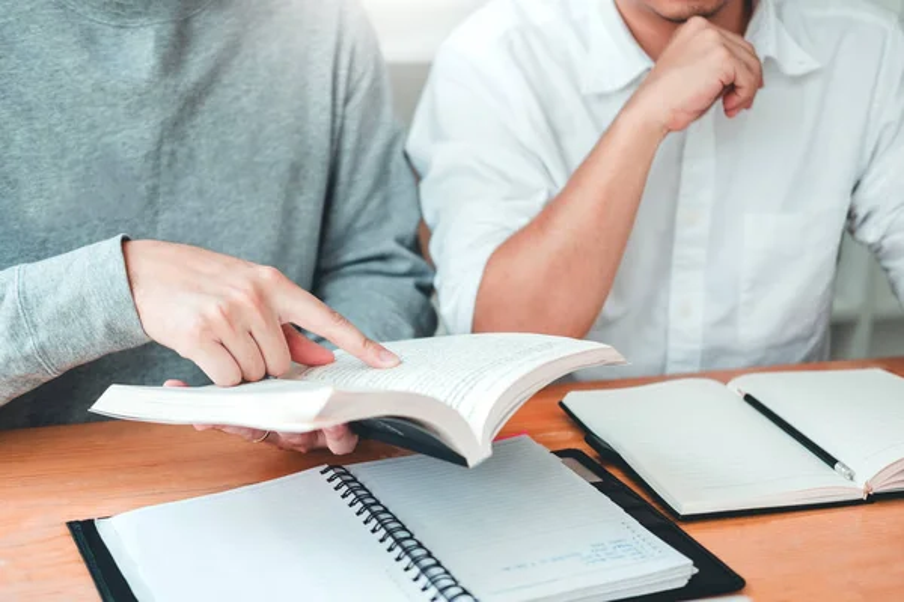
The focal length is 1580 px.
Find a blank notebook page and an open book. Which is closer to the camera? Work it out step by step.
Blank notebook page: pixel (704, 446), depth ≈ 96.9 cm
Open book: pixel (386, 402), depth ≈ 77.4 cm
Comparison: 77.4 < 96.9
Closer to the camera: open book
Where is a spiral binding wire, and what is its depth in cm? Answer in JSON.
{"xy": [398, 539], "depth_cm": 82.0}
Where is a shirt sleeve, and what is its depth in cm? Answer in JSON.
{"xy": [476, 170], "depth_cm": 122.2}
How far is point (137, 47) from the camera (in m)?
1.11
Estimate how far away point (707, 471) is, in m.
0.93
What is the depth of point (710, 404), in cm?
104.0
